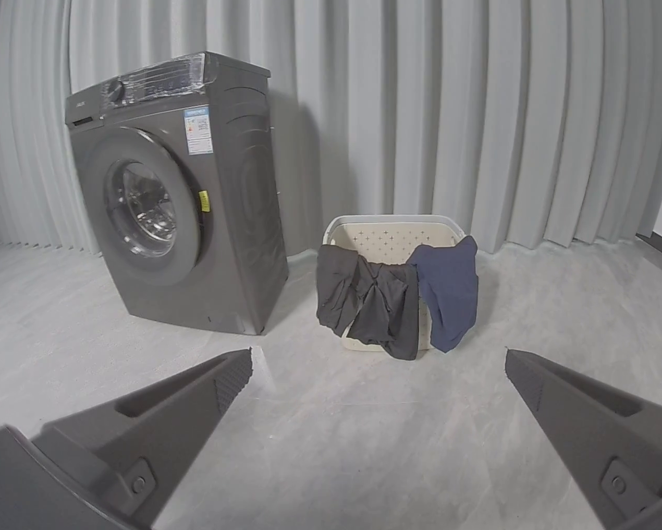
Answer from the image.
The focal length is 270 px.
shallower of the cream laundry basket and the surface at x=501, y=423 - the surface at x=501, y=423
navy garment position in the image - x=445, y=287
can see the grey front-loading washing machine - Y
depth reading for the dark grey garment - 25.6 in
